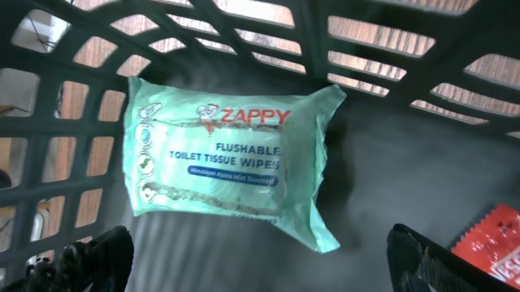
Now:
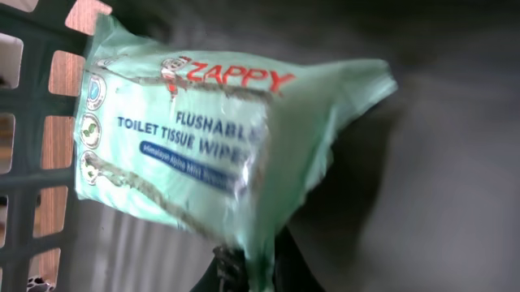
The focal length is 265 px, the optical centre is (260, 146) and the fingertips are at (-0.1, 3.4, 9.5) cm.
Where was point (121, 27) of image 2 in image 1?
[148, 83]
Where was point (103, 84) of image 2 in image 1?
[153, 130]
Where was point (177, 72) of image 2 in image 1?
[213, 117]
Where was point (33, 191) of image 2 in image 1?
[80, 192]
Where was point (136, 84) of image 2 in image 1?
[179, 127]
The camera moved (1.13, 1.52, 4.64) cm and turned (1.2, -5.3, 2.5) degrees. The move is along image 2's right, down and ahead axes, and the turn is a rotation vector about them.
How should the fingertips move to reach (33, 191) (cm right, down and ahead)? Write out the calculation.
In image 1: (80, 192)
Lens distortion: small
With the camera's turn undone = (80, 192) rotated by (-1.2, 5.3, -2.5) degrees = (115, 202)
Disparity in x = 115 − 33 = 82 px
Pixels from centre = 115 − 260 = -145 px
Depth = (focal length × move right − pixels from centre × move ahead) / disparity = (265 × 1.13 − (-145) × 4.64) / 82 = (299.45 − (-672.8)) / 82 = 972.25 / 82 = 11.9 cm
Right of the camera ≈ -10.4 cm
Down from the camera ≈ 2.0 cm
Offset = (right, down, depth) − fingertips = (-10.4, 2.0, 11.9) − (-0.1, 3.4, 9.5) = (-10.3, -1.4, 2.4) cm
If I closed now, would that point be between the fingertips? no
